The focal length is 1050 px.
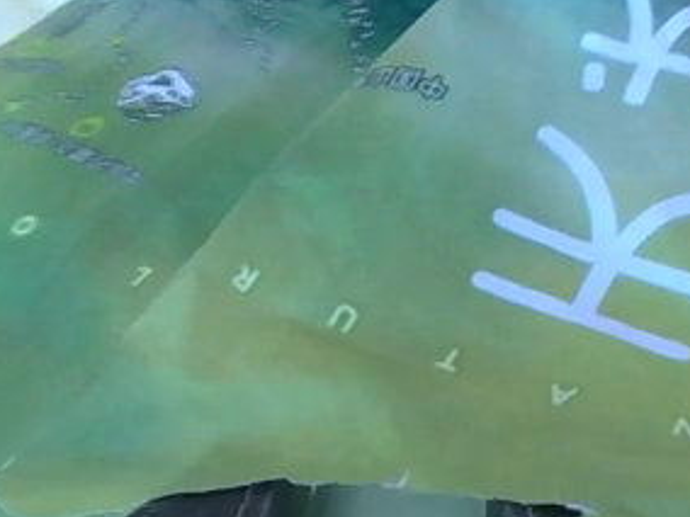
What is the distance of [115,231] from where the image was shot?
0.168m

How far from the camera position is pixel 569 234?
132mm

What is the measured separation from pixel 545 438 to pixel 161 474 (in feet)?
0.142

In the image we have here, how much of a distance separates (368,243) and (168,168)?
0.178 ft

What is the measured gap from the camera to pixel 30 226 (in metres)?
0.172

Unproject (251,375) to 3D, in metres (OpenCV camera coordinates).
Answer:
(-0.011, 0.014, 0.124)

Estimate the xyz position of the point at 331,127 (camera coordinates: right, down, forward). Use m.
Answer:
(-0.002, -0.018, 0.145)

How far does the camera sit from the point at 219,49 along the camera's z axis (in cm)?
19.8

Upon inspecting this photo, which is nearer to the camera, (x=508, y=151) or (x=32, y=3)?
(x=508, y=151)

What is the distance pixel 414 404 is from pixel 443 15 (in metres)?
0.061

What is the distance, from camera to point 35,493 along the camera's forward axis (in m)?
0.123

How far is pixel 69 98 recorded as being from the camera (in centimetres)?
19.7

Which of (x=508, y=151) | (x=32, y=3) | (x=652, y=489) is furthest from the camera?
(x=32, y=3)

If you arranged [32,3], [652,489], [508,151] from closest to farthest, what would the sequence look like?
[652,489] → [508,151] → [32,3]

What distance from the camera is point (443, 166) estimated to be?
0.139 metres

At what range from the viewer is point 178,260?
0.520ft

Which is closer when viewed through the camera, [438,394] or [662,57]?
[438,394]

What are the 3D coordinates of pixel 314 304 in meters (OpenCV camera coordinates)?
(-0.004, 0.006, 0.131)

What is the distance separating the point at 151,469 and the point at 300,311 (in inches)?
1.04

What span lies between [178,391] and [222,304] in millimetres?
13

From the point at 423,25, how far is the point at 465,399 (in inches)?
2.32

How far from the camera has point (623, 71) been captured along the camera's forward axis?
0.465ft
